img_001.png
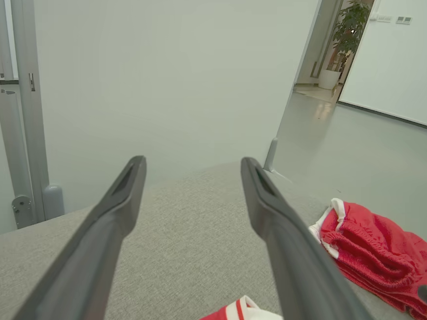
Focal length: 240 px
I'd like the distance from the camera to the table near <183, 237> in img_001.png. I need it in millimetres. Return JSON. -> {"answer_mm": 303}
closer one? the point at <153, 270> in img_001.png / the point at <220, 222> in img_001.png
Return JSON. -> {"answer": "point at <153, 270> in img_001.png"}
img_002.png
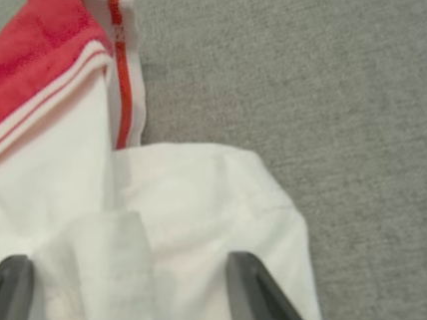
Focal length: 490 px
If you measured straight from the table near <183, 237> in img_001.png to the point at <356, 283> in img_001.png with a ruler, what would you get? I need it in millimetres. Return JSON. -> {"answer_mm": 211}
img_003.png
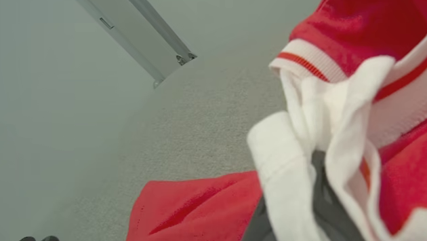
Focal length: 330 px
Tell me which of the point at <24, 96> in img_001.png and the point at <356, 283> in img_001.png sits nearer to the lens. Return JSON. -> {"answer": "point at <356, 283> in img_001.png"}
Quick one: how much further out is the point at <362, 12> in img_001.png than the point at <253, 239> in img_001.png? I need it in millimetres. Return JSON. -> {"answer_mm": 3236}
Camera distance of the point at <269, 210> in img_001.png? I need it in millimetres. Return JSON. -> {"answer_mm": 81}
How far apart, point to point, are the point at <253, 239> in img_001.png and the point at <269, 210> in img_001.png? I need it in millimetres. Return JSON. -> {"answer_mm": 264}
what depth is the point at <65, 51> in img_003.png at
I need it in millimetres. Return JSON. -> {"answer_mm": 929}
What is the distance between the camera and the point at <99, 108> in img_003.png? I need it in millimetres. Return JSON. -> {"answer_mm": 961}
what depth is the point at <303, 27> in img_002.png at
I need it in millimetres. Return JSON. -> {"answer_mm": 174}
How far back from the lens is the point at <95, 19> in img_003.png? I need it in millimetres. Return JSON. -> {"answer_mm": 987}
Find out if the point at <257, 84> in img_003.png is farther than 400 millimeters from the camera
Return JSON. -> {"answer": false}
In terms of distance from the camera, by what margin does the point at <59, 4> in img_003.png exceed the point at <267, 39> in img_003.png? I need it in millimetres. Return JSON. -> {"answer_mm": 494}
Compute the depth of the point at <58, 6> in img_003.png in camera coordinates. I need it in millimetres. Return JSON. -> {"answer_mm": 916}
